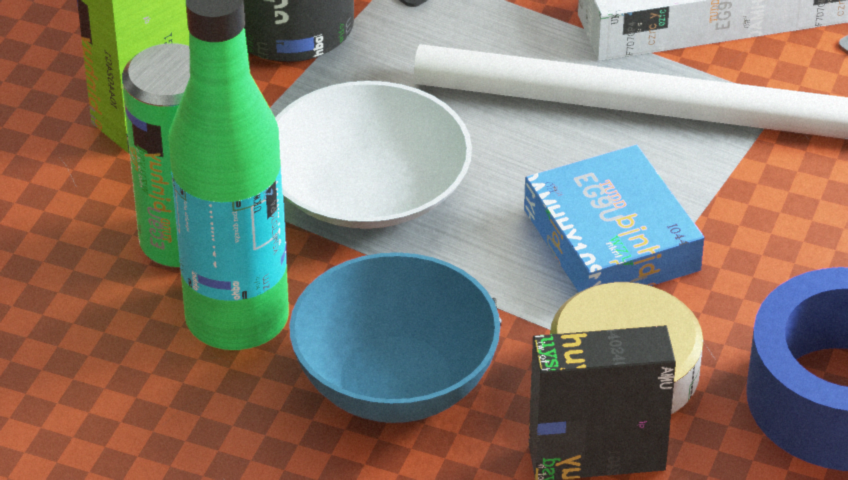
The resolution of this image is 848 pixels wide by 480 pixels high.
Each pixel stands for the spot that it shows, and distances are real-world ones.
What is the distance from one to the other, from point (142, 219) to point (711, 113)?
36.1 cm

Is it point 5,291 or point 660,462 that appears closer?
point 660,462

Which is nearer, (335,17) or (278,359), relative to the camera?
(278,359)

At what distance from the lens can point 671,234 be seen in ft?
4.989

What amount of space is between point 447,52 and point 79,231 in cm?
26.0

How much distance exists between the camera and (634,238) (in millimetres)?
1518

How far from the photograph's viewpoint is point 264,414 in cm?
145.8

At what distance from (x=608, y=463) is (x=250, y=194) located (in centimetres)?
24.2

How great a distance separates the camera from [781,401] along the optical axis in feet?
4.651

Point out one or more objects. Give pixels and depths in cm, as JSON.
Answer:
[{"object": "box", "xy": [613, 221], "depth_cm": 152.9}]

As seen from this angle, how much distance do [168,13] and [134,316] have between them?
0.621 ft

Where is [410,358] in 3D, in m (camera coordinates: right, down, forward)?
(-0.008, 0.067, 1.483)

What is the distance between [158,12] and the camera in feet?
5.130

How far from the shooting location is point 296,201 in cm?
153.9

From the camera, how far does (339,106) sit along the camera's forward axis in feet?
5.303

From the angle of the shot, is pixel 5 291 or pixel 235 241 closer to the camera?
pixel 235 241

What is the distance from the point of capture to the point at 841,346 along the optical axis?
149.3 cm

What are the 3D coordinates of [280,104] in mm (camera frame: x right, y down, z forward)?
(-90, -85, 1648)
